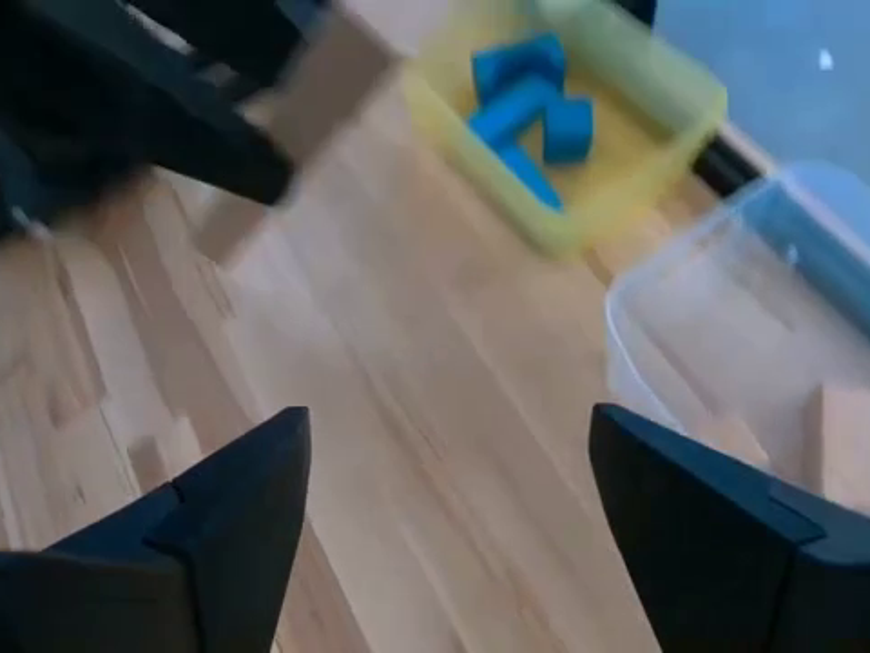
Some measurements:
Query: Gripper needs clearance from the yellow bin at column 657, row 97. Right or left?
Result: Left
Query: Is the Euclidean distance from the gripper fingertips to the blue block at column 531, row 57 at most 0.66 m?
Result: Yes
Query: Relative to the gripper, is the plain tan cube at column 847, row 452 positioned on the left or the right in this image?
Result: Right
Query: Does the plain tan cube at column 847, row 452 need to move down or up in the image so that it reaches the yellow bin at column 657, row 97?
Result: Up
